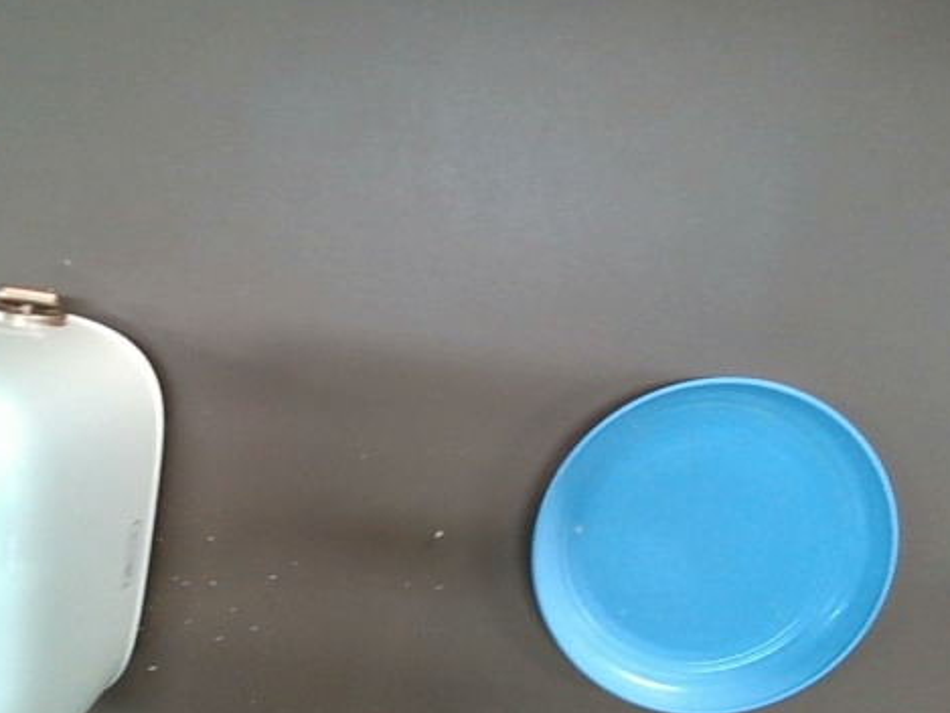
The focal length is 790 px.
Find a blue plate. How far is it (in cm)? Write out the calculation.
Position in the image: (716, 529)
Edge pixels: (533, 546), (896, 546)
Size in pixels = 896 − 533 = 363 px
Real size ≈ 19.8 cm
Distance from the camera = focal length × real size ÷ size in pixels = 790 × 19.8 ÷ 363 = 43.1 cm
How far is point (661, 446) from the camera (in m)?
0.437
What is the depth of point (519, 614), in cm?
47.1
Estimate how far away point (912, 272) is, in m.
0.417
